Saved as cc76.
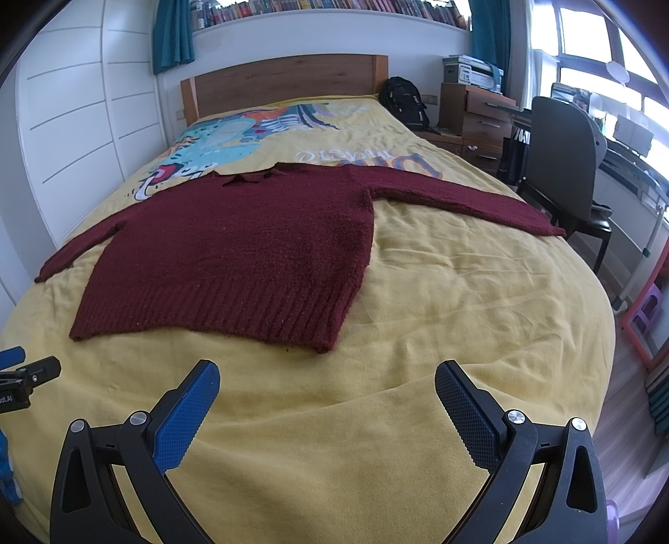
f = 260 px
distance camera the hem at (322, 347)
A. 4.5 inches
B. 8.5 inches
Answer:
B.
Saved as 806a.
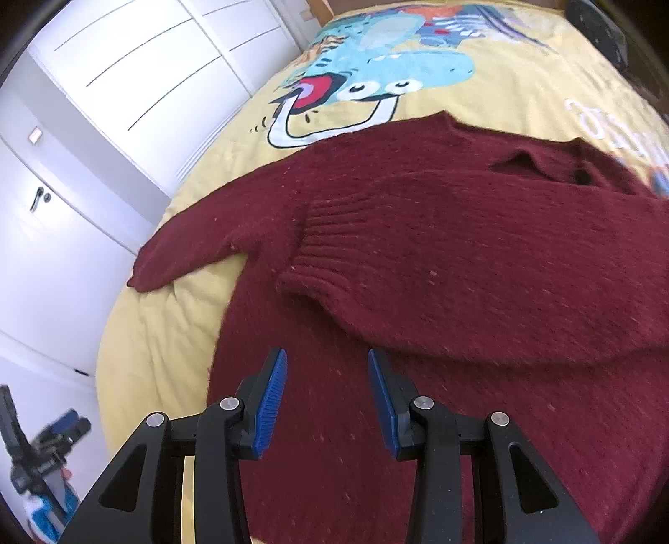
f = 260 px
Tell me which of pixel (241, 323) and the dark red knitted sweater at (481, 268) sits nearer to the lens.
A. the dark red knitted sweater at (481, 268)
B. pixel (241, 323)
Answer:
A.
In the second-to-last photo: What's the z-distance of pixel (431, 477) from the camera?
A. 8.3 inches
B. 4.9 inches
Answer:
B.
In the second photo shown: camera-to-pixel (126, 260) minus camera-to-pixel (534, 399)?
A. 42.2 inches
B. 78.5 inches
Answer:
A.
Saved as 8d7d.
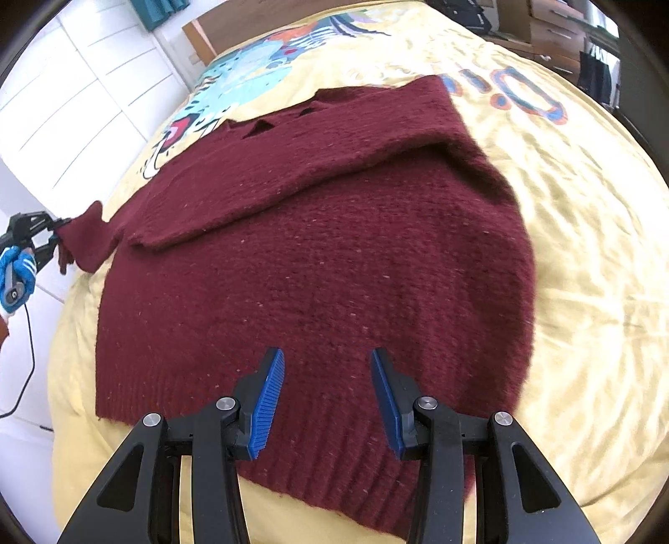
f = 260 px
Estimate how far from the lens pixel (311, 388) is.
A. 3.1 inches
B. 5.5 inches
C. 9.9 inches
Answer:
B.
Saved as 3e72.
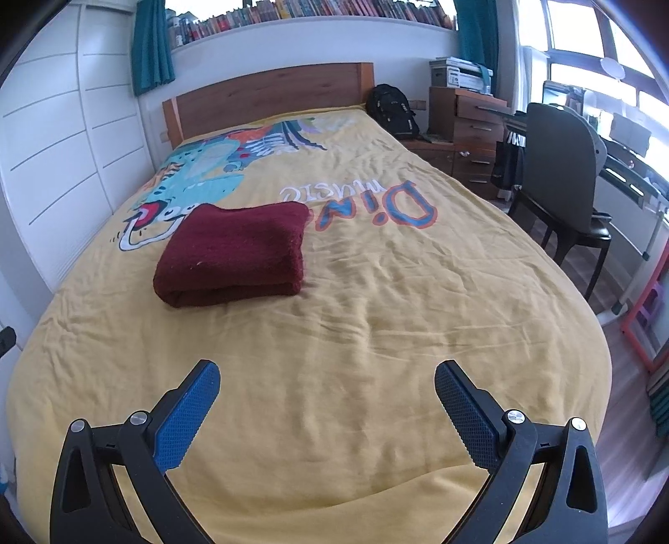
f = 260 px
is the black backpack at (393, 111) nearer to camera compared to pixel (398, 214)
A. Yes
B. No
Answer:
B.
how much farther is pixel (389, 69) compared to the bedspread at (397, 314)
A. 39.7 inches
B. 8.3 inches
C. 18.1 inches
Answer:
A.
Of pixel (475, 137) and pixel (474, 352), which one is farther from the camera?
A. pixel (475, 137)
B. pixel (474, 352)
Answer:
A.
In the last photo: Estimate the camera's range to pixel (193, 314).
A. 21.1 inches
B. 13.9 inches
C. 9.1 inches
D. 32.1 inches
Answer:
B.
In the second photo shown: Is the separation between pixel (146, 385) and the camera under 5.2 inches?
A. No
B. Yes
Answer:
A.
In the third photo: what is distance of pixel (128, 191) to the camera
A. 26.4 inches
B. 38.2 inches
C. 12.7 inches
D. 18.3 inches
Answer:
D.
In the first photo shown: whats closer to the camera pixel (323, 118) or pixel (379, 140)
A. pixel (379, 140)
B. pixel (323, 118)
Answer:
A.
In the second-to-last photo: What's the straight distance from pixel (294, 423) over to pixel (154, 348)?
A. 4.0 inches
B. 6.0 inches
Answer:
B.
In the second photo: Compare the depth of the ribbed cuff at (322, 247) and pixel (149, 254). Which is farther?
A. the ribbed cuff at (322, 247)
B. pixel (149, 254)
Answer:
B.
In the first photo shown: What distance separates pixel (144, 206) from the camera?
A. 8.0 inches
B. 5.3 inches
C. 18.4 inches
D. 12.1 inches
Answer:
C.
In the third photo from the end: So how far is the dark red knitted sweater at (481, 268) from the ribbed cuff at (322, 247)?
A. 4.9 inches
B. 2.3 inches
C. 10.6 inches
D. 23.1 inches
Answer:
A.
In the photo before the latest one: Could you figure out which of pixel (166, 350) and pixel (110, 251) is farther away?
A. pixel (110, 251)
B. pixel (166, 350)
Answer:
A.
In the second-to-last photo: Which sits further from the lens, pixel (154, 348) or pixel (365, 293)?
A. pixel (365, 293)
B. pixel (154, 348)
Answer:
B.
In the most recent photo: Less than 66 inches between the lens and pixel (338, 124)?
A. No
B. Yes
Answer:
B.
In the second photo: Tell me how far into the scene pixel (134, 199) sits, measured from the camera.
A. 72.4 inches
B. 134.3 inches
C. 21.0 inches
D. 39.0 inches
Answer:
D.
